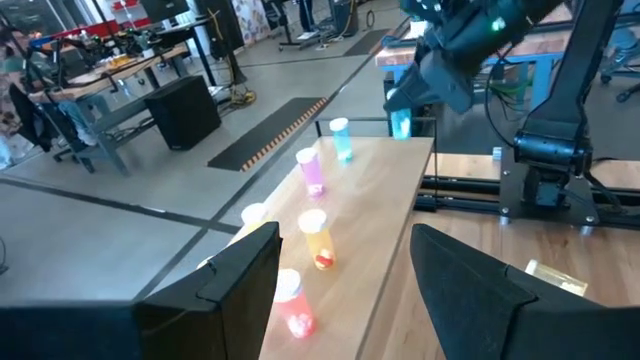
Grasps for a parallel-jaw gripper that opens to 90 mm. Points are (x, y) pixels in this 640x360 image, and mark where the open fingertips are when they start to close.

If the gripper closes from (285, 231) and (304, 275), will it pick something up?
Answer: No

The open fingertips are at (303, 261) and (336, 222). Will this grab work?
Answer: Yes

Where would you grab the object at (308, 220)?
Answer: [[298, 247], [339, 236]]

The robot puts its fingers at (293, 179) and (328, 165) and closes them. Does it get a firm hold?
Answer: Yes

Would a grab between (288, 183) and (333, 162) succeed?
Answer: Yes

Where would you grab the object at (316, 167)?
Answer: [[294, 177], [329, 167]]

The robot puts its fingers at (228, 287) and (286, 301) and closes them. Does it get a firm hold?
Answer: No

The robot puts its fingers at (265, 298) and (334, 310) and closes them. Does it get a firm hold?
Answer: Yes

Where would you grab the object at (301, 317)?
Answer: [[277, 301], [319, 309]]

